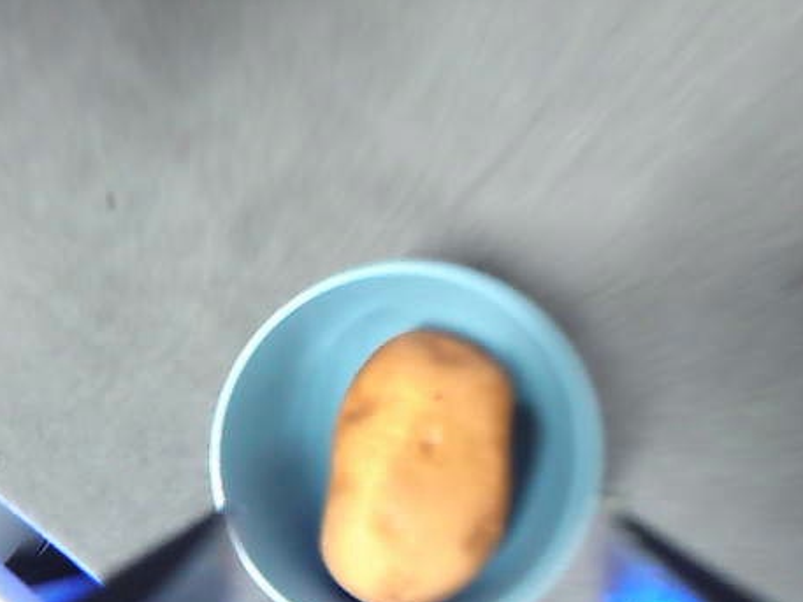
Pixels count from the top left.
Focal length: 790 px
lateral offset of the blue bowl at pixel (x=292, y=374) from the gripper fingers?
Around 0.046 meters left.
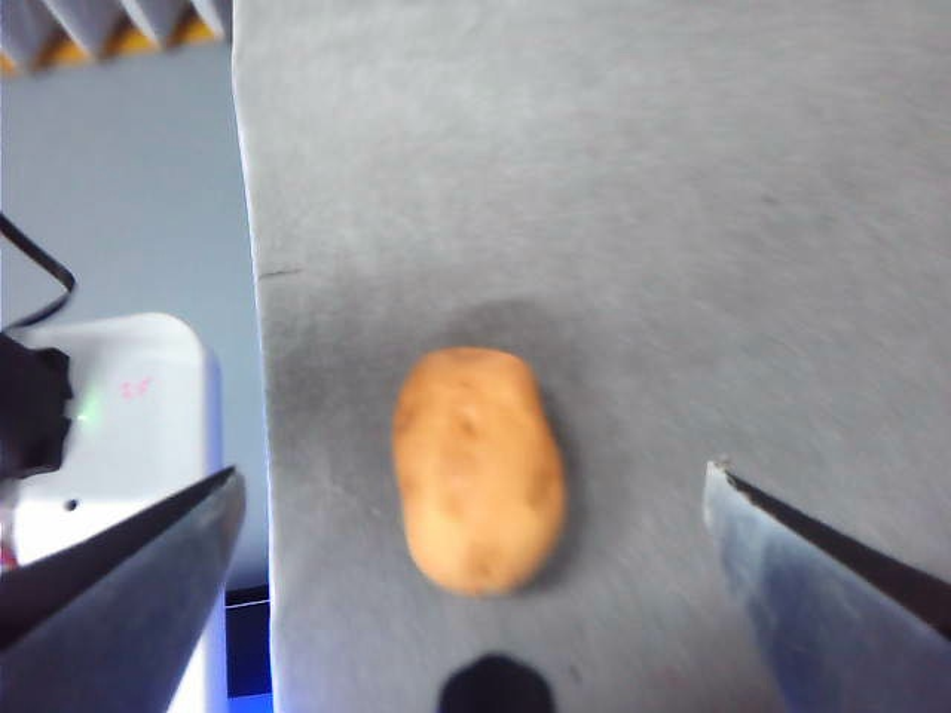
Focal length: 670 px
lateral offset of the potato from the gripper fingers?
Around 0.002 meters left.
